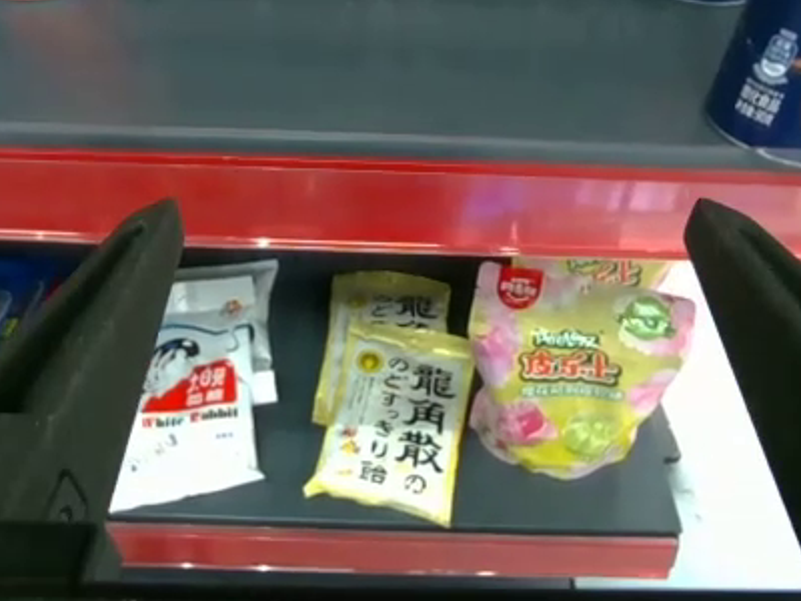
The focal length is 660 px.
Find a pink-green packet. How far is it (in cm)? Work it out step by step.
Location: (573, 365)
Opposite edges: (471, 343), (661, 399)
Apparent size = √((661 − 471)² + (399 − 343)²) = 198 px
True size ≈ 16.3 cm
Depth = focal length × true size ÷ apparent size = 660 × 16.3 ÷ 198 = 54.3 cm
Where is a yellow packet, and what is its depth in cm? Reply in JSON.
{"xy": [393, 393], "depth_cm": 64.2}
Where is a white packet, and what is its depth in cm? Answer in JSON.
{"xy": [201, 383], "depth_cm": 62.8}
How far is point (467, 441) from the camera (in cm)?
63.2
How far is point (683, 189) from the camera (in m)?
0.272
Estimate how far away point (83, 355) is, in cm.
8.6
